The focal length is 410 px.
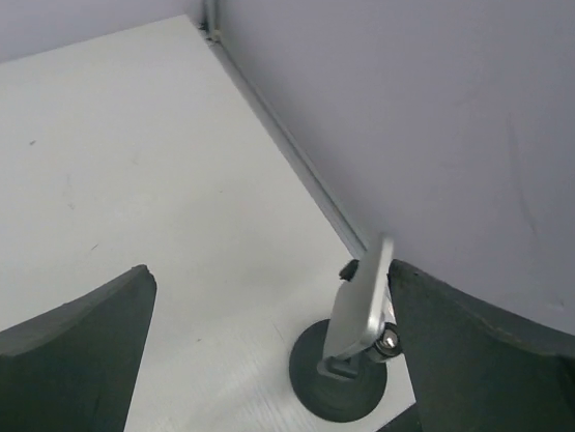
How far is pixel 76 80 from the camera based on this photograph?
0.600 meters

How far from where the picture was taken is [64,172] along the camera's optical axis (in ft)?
1.724

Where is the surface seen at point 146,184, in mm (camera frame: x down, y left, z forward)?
(-41, 188, 533)

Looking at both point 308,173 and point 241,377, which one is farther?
point 308,173

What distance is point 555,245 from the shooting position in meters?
0.332

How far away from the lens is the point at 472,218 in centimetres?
39.6

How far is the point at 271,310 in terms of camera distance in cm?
47.9

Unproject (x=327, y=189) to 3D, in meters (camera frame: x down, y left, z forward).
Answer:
(-0.038, -0.057, 0.581)

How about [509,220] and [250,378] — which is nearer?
[509,220]

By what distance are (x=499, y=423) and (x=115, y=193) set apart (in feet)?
1.714

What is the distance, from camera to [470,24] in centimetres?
31.8

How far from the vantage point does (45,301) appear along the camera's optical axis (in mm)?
446

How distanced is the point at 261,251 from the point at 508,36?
337 mm

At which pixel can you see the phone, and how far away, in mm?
(365, 295), 257 mm

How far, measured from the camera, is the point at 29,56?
0.609 metres

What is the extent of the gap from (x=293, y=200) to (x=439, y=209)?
0.641 ft

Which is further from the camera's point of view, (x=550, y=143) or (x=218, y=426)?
(x=218, y=426)

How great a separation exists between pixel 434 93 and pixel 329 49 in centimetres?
15.7
